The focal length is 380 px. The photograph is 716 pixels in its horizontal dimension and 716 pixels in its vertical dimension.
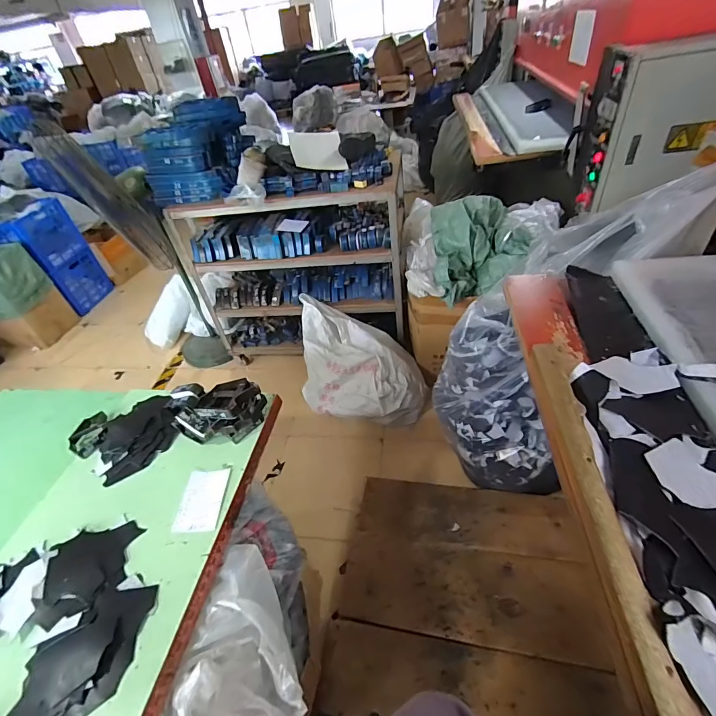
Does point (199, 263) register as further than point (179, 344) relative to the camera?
No

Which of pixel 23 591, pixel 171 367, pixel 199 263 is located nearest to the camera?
pixel 23 591

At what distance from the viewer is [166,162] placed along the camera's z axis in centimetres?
166.1

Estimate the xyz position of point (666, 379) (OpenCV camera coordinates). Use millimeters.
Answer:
(530, 38, 649)

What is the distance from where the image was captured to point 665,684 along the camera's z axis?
0.35 meters

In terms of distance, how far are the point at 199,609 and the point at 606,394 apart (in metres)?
0.86

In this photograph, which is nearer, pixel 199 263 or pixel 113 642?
pixel 113 642

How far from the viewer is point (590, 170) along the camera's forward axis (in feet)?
4.19

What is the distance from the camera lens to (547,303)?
0.84m

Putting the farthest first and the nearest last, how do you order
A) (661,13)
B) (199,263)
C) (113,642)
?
(199,263)
(661,13)
(113,642)

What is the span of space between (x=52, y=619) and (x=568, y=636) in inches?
51.26

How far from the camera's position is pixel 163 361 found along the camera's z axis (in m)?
2.59

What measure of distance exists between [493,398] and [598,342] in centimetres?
55.7

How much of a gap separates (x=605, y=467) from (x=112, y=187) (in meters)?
2.10

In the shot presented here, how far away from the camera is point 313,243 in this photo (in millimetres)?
1816

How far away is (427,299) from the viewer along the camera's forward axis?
5.466 feet

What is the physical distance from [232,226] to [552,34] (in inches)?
67.27

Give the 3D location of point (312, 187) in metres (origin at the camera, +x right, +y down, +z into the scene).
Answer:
(-0.195, -0.729, 1.619)

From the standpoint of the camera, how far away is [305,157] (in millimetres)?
1636

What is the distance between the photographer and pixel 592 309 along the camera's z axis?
0.80 meters

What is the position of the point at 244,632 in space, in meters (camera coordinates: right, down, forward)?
(-0.231, 0.558, 0.770)

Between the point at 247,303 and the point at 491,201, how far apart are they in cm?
134.3

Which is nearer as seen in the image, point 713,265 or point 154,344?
point 713,265
